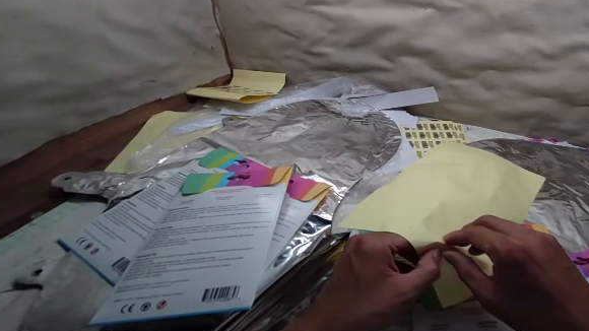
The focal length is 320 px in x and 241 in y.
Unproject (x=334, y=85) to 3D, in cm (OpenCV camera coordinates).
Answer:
(6.9, -21.2, 65.5)

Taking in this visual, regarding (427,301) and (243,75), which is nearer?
(427,301)

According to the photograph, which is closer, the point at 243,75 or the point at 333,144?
the point at 333,144

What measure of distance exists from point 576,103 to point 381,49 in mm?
376

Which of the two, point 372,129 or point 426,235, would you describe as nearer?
point 426,235

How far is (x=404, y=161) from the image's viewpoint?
1.730 ft

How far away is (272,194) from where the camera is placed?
0.46 metres

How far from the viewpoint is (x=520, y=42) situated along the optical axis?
38.1 cm

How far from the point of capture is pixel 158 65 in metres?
0.62

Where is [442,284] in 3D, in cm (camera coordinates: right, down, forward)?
(14.0, 15.1, 32.7)

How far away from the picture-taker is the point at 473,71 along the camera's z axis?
1.547 ft

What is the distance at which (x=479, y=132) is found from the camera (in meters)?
0.57

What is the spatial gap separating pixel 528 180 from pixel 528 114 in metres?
0.17

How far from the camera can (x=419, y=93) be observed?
55.3cm

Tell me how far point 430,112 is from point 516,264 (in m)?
0.44

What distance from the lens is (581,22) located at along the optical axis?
30.8cm

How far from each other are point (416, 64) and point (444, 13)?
13.5 cm

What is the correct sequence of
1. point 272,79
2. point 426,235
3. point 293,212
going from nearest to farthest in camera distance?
point 426,235 → point 293,212 → point 272,79

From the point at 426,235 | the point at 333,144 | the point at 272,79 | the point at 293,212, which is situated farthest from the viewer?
the point at 272,79

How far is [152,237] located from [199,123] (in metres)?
0.27

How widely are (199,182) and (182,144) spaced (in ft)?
0.46

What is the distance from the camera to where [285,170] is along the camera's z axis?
1.594ft

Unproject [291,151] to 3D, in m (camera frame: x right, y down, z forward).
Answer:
(-0.005, -0.031, 0.586)
